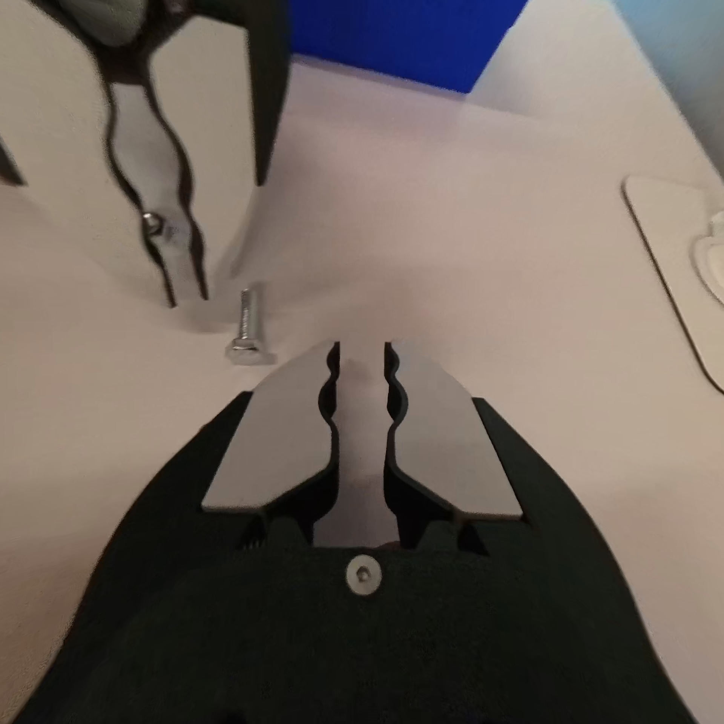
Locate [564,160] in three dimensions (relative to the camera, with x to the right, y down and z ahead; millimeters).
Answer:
(188, -187, 282)

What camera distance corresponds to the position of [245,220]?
122 mm

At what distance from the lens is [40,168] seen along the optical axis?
83 millimetres

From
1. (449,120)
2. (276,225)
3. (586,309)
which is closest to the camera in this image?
(276,225)

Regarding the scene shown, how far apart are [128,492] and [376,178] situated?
0.229m

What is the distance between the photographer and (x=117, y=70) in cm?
10.1

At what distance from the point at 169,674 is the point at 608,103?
0.540 m

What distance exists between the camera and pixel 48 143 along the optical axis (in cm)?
8.1

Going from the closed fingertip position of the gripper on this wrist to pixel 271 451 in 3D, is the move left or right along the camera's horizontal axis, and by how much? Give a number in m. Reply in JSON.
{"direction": "left", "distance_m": 0.021}

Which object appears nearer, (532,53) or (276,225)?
(276,225)

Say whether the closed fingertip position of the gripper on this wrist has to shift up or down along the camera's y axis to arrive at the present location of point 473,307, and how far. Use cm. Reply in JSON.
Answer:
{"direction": "up", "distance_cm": 2.5}

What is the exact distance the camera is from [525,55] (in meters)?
0.328

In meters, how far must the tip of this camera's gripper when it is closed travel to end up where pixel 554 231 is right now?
0.210

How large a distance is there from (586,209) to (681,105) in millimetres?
328

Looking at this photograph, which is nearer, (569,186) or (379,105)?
(379,105)

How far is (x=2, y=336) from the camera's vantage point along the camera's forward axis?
0.128m

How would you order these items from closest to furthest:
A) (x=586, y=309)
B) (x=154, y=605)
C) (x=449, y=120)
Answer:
(x=154, y=605) < (x=586, y=309) < (x=449, y=120)

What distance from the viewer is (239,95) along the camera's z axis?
9.4cm

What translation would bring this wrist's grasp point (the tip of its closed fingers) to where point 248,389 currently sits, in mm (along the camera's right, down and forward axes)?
(-54, 24, 4)

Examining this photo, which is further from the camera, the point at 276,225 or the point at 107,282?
the point at 276,225

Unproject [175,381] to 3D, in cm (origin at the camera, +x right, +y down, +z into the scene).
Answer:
(-8.6, 0.9, 14.0)

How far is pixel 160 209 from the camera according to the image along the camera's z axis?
0.539 ft

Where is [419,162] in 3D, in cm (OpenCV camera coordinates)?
(4.4, -15.2, 23.1)

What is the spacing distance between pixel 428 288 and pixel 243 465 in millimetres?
160

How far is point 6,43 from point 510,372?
226 mm

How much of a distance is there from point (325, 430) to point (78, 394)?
121 millimetres

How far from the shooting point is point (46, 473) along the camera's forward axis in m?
0.118
